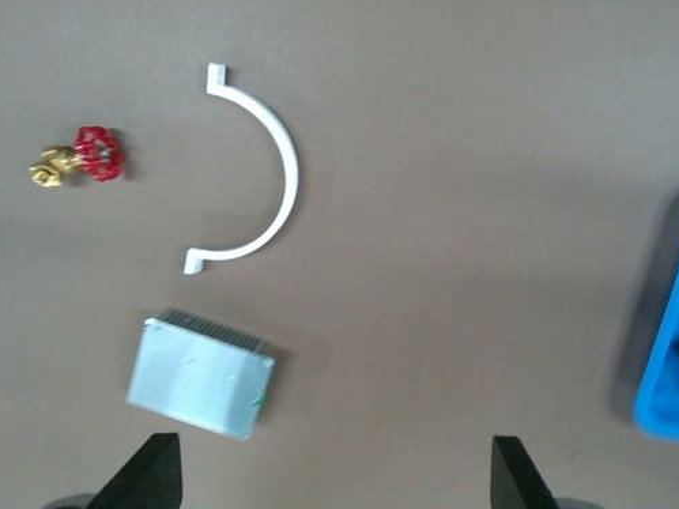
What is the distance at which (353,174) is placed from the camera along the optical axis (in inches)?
20.01

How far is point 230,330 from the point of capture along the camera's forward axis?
556mm

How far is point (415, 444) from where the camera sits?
1.897 ft

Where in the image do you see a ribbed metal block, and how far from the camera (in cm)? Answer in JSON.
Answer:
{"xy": [202, 376], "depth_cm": 53.3}

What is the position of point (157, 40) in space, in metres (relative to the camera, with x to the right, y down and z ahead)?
(-0.166, -0.195, 0.492)

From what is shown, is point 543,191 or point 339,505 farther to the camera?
point 339,505

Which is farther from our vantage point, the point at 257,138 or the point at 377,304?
the point at 377,304

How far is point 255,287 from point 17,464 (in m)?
0.36

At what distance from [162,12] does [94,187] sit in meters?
0.18

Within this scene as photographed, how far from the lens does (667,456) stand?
22.01 inches

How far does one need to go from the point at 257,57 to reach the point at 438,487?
0.49 m

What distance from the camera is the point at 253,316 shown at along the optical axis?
1.816 feet

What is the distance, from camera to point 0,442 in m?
0.62

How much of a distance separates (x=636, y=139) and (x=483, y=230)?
16.4 cm

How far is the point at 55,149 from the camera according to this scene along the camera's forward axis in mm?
508

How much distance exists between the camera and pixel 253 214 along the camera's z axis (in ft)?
1.73

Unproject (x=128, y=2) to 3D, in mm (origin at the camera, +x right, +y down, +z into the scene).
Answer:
(-189, -227, 486)

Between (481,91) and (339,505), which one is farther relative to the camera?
(339,505)
